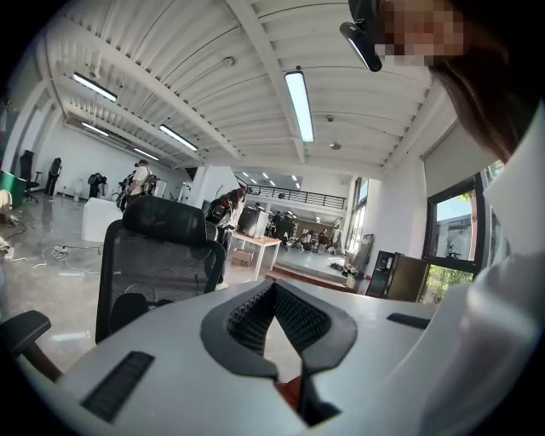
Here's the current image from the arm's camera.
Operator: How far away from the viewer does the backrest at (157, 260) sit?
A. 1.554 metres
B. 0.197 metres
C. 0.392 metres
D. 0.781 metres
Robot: C
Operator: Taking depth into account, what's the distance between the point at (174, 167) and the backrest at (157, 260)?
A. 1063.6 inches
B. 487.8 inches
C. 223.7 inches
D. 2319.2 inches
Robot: C
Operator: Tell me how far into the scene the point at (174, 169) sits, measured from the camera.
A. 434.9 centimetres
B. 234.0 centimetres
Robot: A
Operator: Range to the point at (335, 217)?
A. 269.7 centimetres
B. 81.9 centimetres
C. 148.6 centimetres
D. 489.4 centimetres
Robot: D
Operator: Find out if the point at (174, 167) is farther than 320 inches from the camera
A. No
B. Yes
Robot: A
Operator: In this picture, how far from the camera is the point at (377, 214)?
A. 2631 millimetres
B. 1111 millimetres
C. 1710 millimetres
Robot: A
